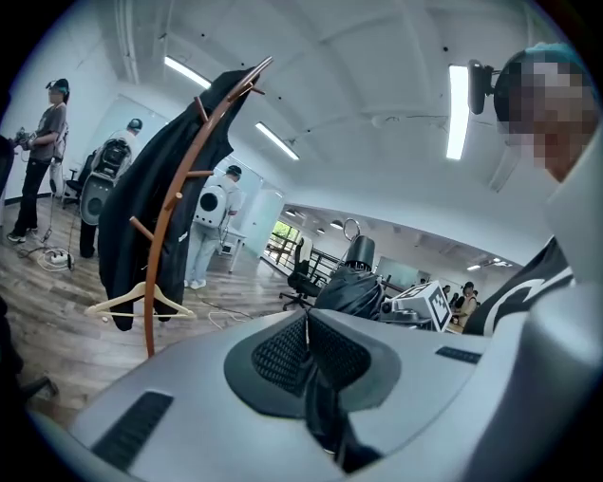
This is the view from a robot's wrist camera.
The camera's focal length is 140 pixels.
For this image, determine the depth of pixel (272, 303). Answer in metres. Round it. Answer in a sentence. Answer: Pixel (272, 303) sits about 2.2 meters away.
I want to know how far pixel (406, 197) is from the camera. Answer in metres. Round it. Tell me briefly. Answer: Approximately 3.0 meters.
How far does the camera sit from pixel (251, 263), in metres? Round it. Tell me briefly. Answer: Roughly 3.8 meters.
In the actual world, pixel (243, 320) is how far from pixel (406, 197), in metres? Round it. Tell me briefly. Answer: About 4.1 meters, straight-line.
